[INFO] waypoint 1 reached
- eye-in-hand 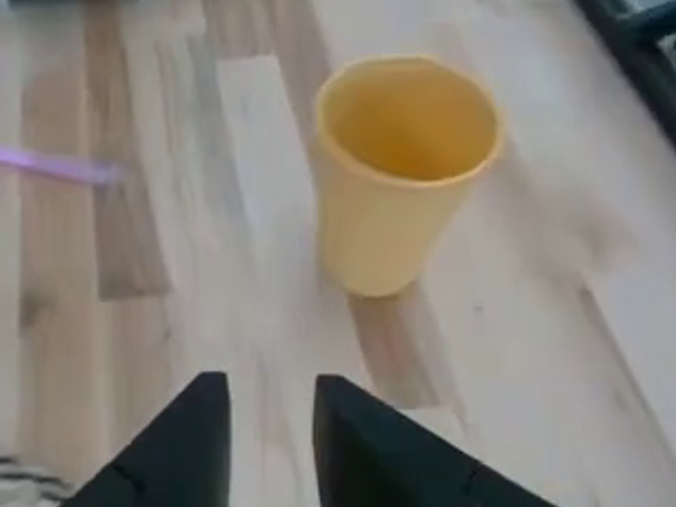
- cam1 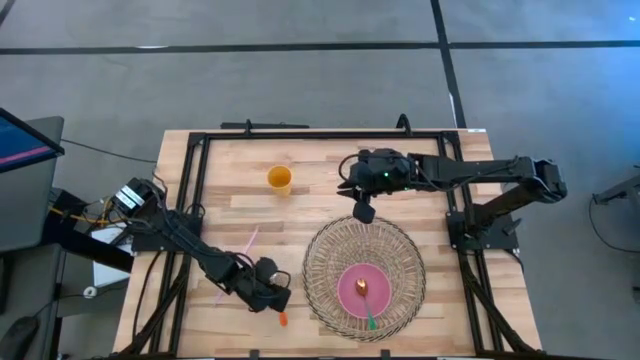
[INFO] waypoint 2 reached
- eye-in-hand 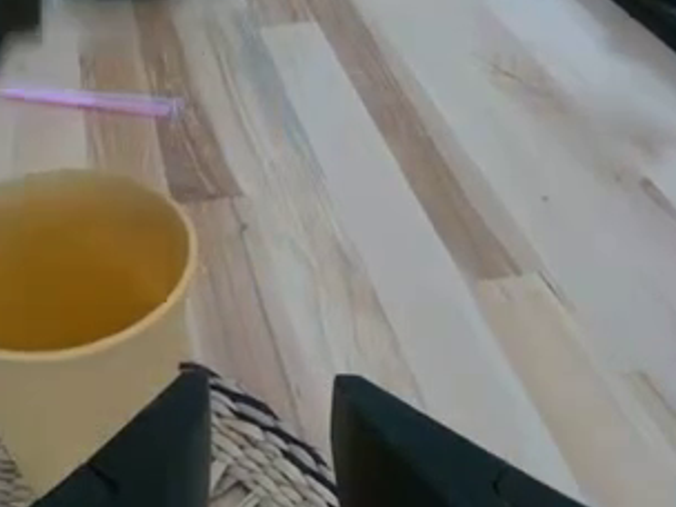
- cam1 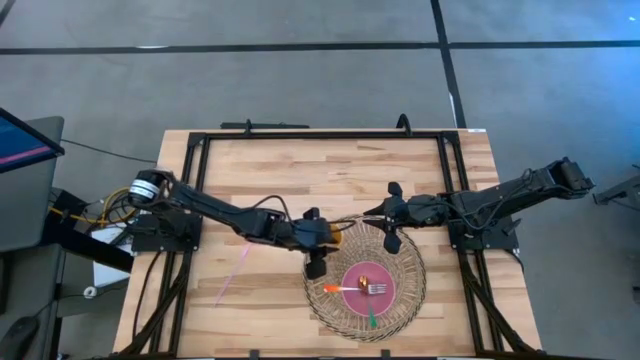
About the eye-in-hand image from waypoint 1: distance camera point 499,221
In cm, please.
42.8 centimetres

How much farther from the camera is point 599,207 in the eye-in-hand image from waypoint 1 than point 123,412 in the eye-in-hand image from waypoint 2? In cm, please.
25.0 centimetres

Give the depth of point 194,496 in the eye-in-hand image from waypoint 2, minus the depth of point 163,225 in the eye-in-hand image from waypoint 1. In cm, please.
-31.8 centimetres

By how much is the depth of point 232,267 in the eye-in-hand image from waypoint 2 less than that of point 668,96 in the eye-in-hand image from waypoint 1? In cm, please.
13.9 centimetres

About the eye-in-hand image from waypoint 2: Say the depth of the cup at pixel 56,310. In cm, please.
23.4 centimetres

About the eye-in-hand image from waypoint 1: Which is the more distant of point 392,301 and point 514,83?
point 514,83

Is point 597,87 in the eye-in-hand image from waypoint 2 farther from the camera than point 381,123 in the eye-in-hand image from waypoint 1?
yes

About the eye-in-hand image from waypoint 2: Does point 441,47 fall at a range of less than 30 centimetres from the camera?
no

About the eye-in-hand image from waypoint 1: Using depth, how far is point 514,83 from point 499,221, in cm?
11.9 centimetres

